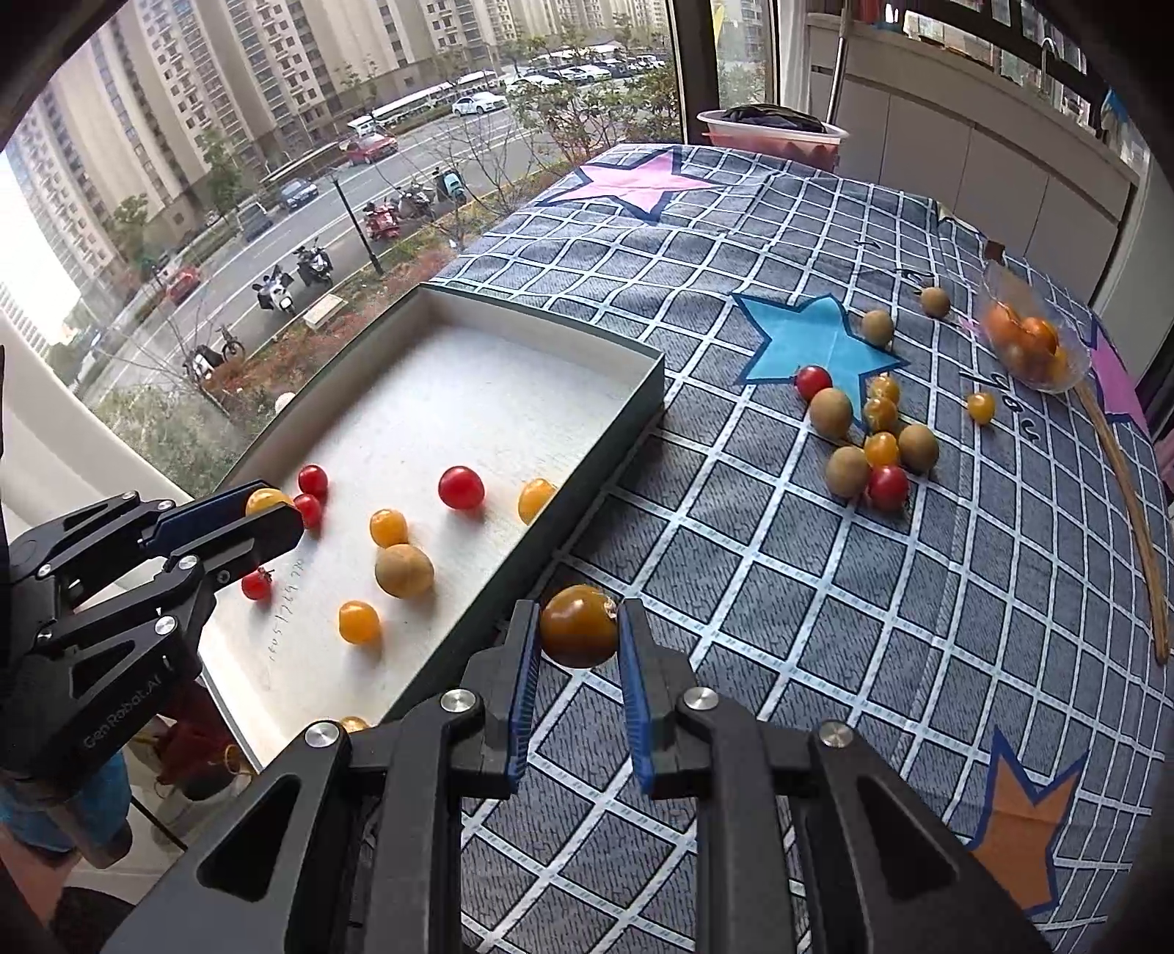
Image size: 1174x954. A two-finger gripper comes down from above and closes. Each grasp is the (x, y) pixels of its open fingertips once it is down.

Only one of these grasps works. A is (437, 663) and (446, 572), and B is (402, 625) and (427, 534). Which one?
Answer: B

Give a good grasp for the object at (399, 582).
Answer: [[369, 573], [460, 583]]

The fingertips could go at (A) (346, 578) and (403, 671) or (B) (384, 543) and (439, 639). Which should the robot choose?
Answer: A

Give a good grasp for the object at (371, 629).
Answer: [[332, 620], [406, 632]]

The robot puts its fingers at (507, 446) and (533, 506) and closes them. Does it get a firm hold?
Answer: No

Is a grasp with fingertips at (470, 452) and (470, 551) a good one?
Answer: Yes

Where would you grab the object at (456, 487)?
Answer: [[434, 507], [503, 490]]

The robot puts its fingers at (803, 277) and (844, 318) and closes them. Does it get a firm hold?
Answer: No

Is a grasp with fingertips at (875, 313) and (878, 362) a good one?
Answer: Yes

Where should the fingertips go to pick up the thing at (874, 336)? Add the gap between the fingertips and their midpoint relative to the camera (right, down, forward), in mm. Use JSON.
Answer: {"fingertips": [[844, 316], [907, 354]], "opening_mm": 54, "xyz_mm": [210, -117, 250]}

